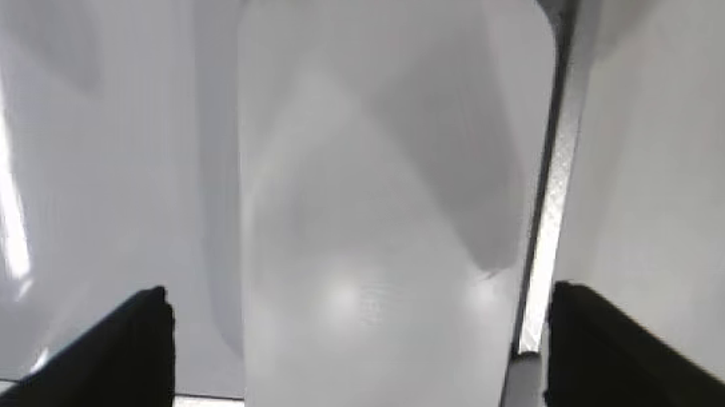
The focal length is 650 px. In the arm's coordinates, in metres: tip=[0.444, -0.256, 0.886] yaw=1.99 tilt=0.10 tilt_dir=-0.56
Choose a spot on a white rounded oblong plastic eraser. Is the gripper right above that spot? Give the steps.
White rounded oblong plastic eraser: at (394, 86)
Where the gripper would land: (364, 263)
Offset right in the image ≈ 0.005 m
Offset up in the image ≈ 0.037 m
Image right, in the arm's axes = (cos(yaw), sin(yaw)) = (cos(1.99), sin(1.99)) = (-0.407, 0.913)
Image up, in the arm's axes = (-sin(yaw), cos(yaw)) = (-0.913, -0.407)
Move = offset right · image right + offset up · image up = 0.005 · (-0.407, 0.913) + 0.037 · (-0.913, -0.407) = (-0.036, -0.010) m
New position = tip + move = (0.444, -0.256) + (-0.036, -0.010) = (0.408, -0.266) m
Length of the move = √((-0.036)² + (-0.010)²) = 0.037 m
Lined up (within 0.02 m)? 0.037 ≥ 0.02, so no
